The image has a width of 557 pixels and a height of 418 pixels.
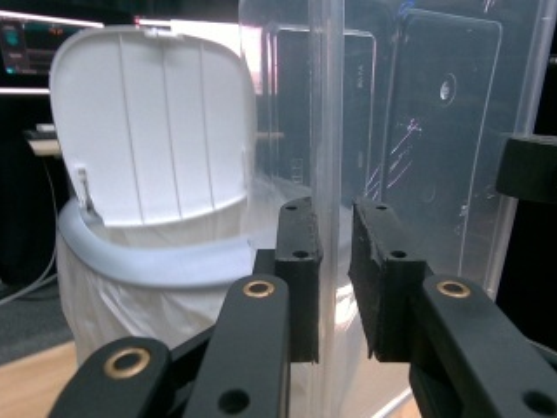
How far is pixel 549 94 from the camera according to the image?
1.066m

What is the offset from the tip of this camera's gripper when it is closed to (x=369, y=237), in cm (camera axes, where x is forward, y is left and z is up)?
(-2.7, -0.5, 0.0)

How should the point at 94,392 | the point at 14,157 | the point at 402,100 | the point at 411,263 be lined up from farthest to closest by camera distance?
the point at 14,157 > the point at 402,100 > the point at 411,263 > the point at 94,392

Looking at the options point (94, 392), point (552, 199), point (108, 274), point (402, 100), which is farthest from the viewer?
point (108, 274)

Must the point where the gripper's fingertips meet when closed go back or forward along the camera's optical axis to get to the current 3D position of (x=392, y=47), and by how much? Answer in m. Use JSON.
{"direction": "forward", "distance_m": 0.031}

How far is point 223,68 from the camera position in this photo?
0.337 metres

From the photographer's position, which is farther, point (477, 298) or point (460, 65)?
point (460, 65)

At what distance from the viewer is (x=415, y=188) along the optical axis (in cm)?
16.9

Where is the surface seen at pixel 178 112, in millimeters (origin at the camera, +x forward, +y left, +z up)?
(321, 84, 81)

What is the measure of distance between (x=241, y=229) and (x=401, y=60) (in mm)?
254

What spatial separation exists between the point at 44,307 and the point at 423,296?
1.979 metres

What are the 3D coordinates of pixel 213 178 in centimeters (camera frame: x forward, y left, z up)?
(35.2, 6.0, 2.8)

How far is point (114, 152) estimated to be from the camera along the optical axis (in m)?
0.294

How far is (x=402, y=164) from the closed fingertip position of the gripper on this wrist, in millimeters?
71

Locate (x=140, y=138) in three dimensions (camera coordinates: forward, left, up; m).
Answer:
(0.306, 0.110, 0.056)

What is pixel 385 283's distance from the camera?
2.96 inches

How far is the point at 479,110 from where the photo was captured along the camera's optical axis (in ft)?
0.524

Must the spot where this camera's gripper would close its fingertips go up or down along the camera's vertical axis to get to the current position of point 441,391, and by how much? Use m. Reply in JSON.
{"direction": "down", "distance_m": 0.025}

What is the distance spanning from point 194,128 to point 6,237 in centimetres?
188.0

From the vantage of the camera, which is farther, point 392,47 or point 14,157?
point 14,157

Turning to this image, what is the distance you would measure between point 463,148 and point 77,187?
10.11 inches

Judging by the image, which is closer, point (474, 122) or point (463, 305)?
point (463, 305)

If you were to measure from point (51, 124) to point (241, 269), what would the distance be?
1.761 metres

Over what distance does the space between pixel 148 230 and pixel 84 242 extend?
96 mm

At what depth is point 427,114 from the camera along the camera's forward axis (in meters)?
0.159

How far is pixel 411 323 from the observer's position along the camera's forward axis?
0.248ft

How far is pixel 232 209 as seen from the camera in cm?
36.4
